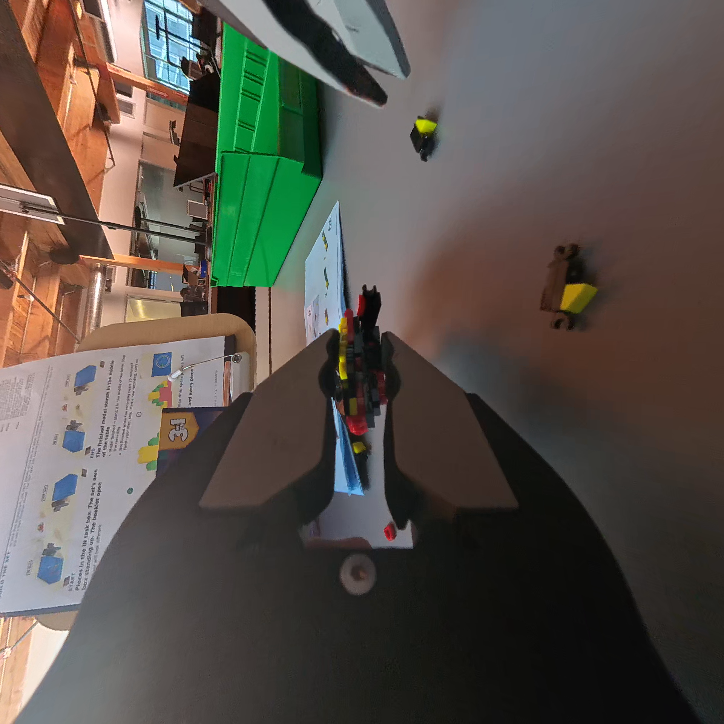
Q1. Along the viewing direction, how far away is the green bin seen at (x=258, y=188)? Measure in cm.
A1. around 32.8 cm

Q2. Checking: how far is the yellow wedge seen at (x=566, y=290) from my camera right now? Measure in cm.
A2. around 9.7 cm

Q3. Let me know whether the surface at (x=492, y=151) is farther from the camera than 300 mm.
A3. nope

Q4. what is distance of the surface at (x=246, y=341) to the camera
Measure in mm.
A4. around 401 mm

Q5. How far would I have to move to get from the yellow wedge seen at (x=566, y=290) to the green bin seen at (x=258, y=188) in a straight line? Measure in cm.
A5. around 33.5 cm

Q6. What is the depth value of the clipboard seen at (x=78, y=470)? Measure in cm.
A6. around 35.3 cm

